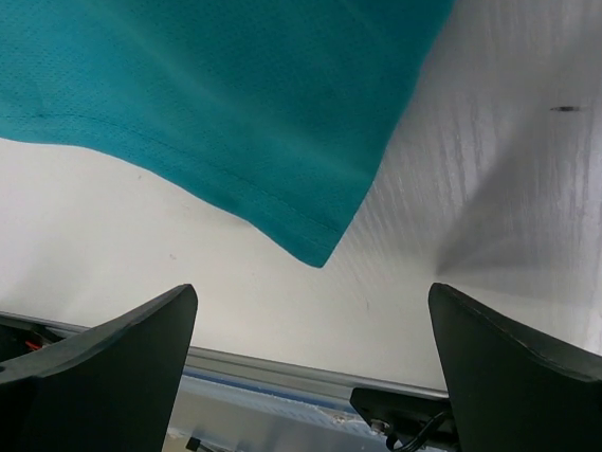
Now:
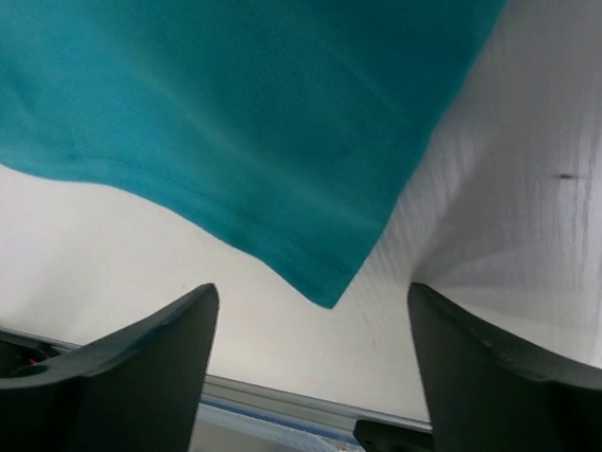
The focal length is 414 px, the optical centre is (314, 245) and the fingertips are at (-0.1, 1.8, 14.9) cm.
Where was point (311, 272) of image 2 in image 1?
[302, 232]
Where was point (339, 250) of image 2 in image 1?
[326, 205]
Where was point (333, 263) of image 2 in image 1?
[321, 219]
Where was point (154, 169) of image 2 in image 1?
[130, 126]
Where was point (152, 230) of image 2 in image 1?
[137, 197]
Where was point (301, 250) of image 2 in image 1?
[288, 207]
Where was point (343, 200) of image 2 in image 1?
[330, 150]
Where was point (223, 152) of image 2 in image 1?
[203, 103]
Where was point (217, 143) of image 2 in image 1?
[195, 92]
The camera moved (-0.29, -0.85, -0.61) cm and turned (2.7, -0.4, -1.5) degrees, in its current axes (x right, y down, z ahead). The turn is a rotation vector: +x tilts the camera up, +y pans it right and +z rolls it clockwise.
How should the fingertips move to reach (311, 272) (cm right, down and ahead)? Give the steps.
Match in image 1: (302, 232)
Lens distortion: small
Without the rotation = (302, 232) rotated by (-2.7, 0.4, 1.5) degrees = (305, 251)
Disparity in y = 251 - 272 = -21 px
Pixels from centre = 251 - 245 = 6 px
Depth = (focal length · move down - pixels from centre · move ahead) / disparity = (414 · (-0.85) - 6 · (-0.61)) / (-21) = (-351.9 - (-3.66)) / (-21) = -348.24 / (-21) = 16.6 cm
Right of the camera = (x - centre x) · depth / focal length = (311 - 314) · 16.6 / 414 = -0.1 cm
Down from the camera = (y - centre y) · depth / focal length = (272 - 245) · 16.6 / 414 = 1.1 cm
From the fingertips = (right, down, depth) - fingertips = (-0.1, 1.1, 16.6) - (-0.1, 1.8, 14.9) = (0.0, -0.7, 1.7) cm
Would the fingertips close on that exact spot? no
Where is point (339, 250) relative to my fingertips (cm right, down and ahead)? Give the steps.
Match in image 1: (326, 205)
Lens distortion: small
Without the rotation = (326, 205) rotated by (-2.7, 0.4, 1.5) degrees = (330, 225)
Disparity in y = 225 - 250 = -25 px
Pixels from centre = 225 - 245 = -20 px
Depth = (focal length · move down - pixels from centre · move ahead) / disparity = (414 · (-0.85) - (-20) · (-0.61)) / (-25) = (-351.9 - 12.2) / (-25) = -364.1 / (-25) = 14.6 cm
Right of the camera = (x - centre x) · depth / focal length = (339 - 314) · 14.6 / 414 = 0.9 cm
Down from the camera = (y - centre y) · depth / focal length = (250 - 245) · 14.6 / 414 = 0.2 cm
From the fingertips = (right, down, depth) - fingertips = (0.9, 0.2, 14.6) - (-0.1, 1.8, 14.9) = (1.0, -1.6, -0.3) cm
Would the fingertips close on that exact spot? maybe
